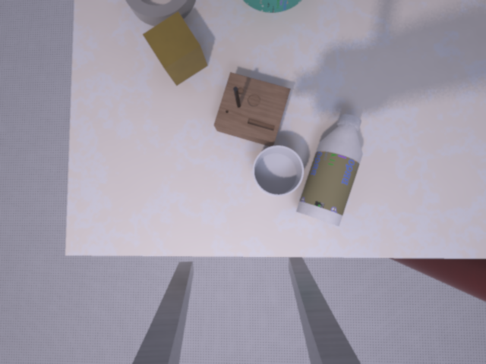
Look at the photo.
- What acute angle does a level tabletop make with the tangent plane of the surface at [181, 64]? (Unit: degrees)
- 90°.
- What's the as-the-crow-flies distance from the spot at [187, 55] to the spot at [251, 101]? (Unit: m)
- 0.106 metres.
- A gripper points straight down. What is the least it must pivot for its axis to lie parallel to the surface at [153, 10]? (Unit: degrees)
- 90°.
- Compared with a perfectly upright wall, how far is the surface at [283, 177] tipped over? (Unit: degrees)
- 90°.
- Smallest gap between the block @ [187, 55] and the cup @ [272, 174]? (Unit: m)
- 0.166 metres.
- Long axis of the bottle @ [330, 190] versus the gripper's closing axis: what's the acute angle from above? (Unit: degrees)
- 69°.
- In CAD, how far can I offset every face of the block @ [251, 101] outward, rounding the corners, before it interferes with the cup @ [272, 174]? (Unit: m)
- 0.008 metres.
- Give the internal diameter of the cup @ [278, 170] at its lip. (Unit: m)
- 0.062 metres.
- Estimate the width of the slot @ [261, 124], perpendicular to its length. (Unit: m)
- 0.008 metres.
